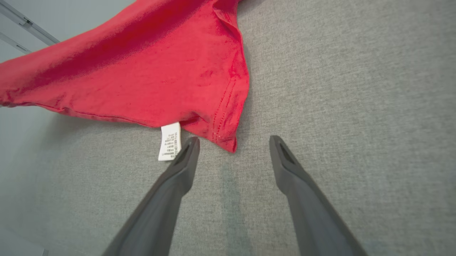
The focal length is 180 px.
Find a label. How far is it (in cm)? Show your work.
Position in the image: (170, 140)
Edges: (169, 160), (172, 123)
Span in the image = √((172 − 169)² + (160 − 123)²) = 37 px
Actual span ≈ 3.4 cm
Distance from the camera = focal length × actual span ÷ span in the image = 180 × 3.4 ÷ 37 = 16.5 cm
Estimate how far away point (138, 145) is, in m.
0.180
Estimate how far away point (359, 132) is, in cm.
10.4
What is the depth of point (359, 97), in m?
0.110
